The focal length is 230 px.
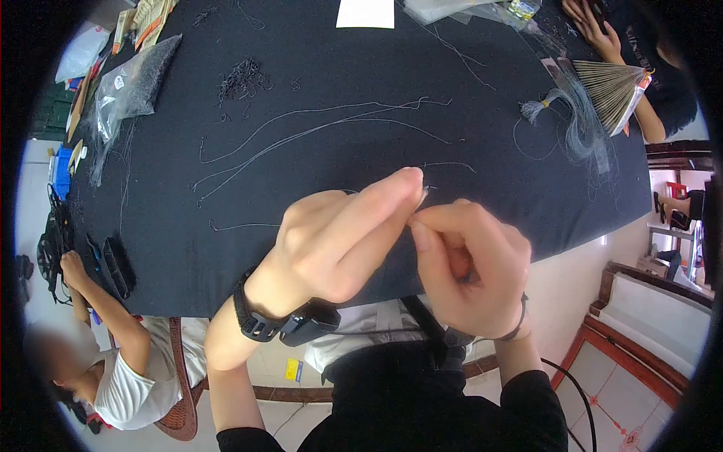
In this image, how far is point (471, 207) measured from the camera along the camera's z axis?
0.097 meters

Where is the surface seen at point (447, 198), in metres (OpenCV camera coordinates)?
(0.079, -0.034, 0.221)

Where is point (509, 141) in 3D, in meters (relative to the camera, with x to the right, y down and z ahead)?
(0.162, -0.105, 0.214)

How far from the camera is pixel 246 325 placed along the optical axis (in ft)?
0.519

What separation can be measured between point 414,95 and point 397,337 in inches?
14.98

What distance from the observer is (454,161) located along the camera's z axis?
0.217 metres

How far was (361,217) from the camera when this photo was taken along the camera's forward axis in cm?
9.6

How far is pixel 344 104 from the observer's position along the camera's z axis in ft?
0.676

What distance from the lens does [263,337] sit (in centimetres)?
16.9

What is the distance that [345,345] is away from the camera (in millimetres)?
405

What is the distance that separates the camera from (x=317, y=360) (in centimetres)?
41.7

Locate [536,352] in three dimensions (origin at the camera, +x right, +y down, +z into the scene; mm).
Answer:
(226, 162, 219)

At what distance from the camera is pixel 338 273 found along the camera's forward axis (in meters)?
0.102
